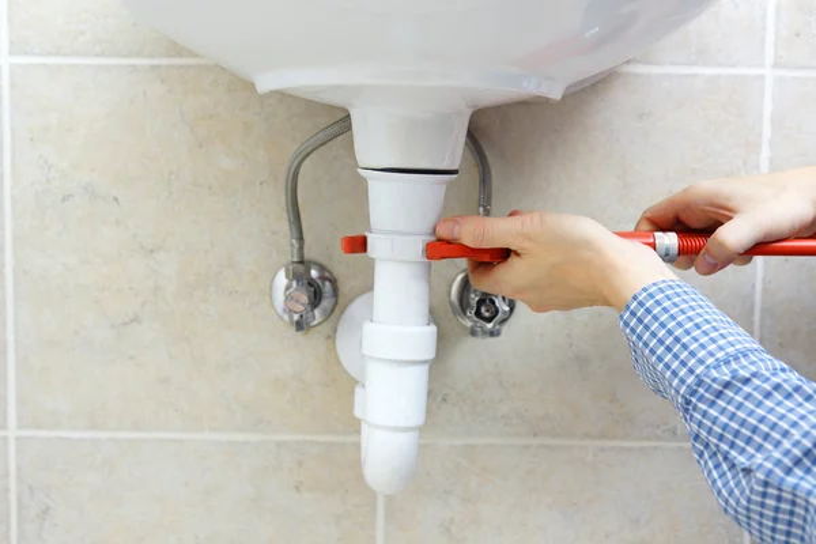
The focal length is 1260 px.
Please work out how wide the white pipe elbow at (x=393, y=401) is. Best guess: 5.0 cm.
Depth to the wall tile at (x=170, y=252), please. Maybe 102.1 cm.
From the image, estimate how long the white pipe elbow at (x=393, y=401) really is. It's 12.1 cm long.
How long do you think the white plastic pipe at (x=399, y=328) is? It comes to about 22.8 cm.
